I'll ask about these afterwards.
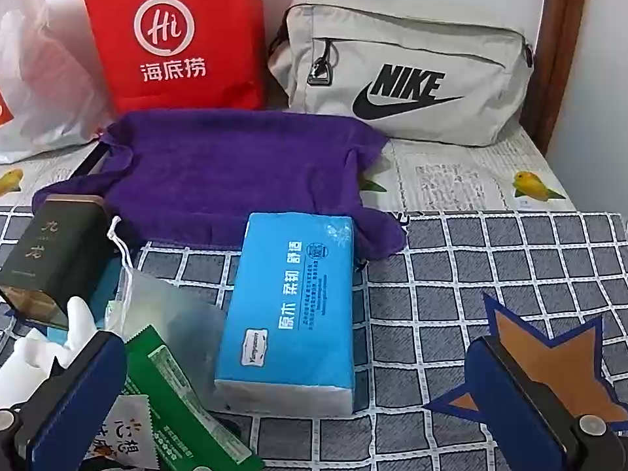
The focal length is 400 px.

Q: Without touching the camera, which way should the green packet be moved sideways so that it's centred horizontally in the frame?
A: right
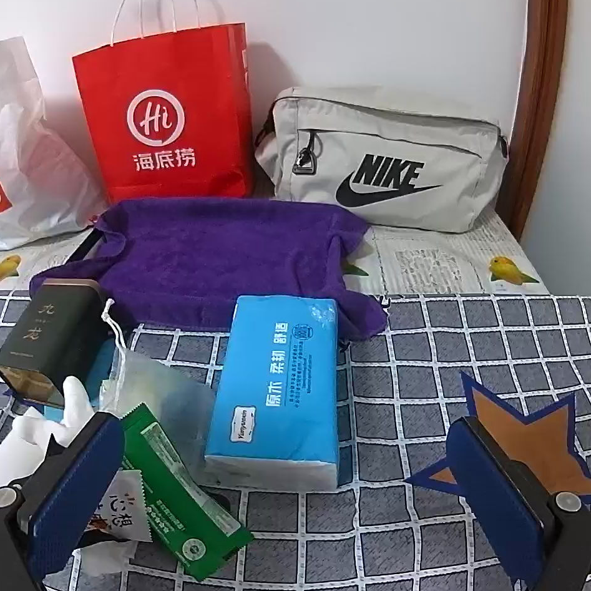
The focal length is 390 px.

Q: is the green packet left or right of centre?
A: left
